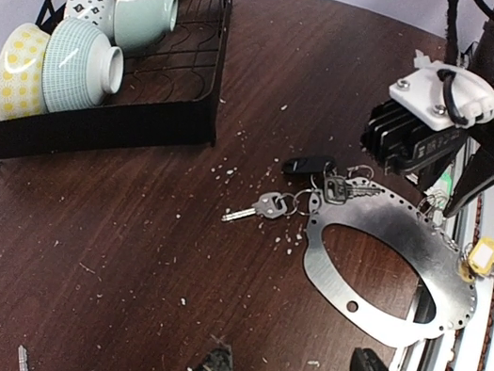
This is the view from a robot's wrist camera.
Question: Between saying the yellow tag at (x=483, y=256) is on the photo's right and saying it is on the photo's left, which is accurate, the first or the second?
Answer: The first.

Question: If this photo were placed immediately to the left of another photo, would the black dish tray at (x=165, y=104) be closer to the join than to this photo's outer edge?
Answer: No.

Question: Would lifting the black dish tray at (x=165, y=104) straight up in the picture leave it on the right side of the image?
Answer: No.

